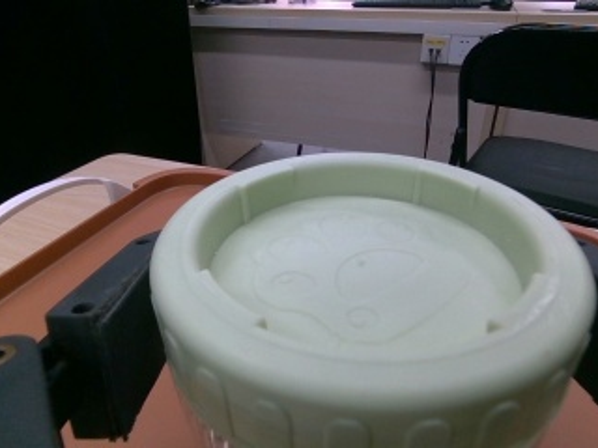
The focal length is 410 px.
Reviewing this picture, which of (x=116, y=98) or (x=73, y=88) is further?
(x=116, y=98)

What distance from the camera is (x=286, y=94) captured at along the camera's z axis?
1539 mm

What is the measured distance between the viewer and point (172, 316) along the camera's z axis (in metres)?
0.061

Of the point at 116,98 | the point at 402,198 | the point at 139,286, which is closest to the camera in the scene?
the point at 139,286

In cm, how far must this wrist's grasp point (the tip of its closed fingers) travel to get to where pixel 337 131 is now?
145.9

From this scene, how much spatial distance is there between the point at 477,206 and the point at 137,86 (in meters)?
1.418

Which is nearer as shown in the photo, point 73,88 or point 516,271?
point 516,271

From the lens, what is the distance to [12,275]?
17.3cm

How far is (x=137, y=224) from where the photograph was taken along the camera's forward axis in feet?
0.708

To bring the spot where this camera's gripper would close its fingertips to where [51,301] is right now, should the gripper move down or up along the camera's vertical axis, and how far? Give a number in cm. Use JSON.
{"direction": "down", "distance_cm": 2.3}

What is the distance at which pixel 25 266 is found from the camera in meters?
0.179

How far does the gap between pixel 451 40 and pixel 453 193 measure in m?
1.318

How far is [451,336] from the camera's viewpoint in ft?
0.225

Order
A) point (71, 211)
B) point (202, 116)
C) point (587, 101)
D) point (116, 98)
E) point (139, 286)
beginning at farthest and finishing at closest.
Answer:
point (202, 116)
point (116, 98)
point (587, 101)
point (71, 211)
point (139, 286)

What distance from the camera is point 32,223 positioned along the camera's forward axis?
407 millimetres

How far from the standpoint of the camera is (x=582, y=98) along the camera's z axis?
0.735 metres

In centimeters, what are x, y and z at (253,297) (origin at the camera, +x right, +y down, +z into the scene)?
(-0.9, 1.4, 7.8)

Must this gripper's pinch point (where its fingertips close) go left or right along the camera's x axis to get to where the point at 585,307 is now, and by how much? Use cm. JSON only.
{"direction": "right", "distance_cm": 3.0}

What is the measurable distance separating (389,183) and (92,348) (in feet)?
0.248

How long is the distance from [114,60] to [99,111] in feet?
0.528

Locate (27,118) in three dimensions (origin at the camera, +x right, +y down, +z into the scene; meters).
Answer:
(-0.720, -0.280, 1.098)

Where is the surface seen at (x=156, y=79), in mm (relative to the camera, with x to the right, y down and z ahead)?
(-458, -466, 1318)

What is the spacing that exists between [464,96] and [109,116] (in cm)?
105.4

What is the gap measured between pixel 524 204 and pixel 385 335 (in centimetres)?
4.2

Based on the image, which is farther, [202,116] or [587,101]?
[202,116]

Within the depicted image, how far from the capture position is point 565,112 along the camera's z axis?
777mm

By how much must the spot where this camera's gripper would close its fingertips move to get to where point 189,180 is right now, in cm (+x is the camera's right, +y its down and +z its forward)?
(-8.1, -3.5, 14.1)
